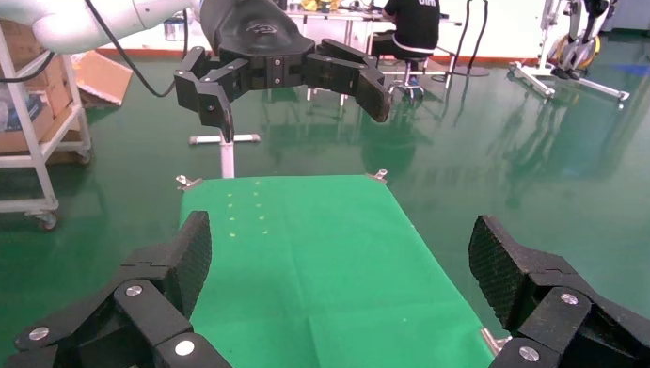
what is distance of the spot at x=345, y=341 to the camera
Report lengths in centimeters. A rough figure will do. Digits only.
77
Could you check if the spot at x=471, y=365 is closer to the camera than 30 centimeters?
no
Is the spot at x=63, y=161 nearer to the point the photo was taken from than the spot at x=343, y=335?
no
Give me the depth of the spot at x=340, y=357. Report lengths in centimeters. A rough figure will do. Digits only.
74
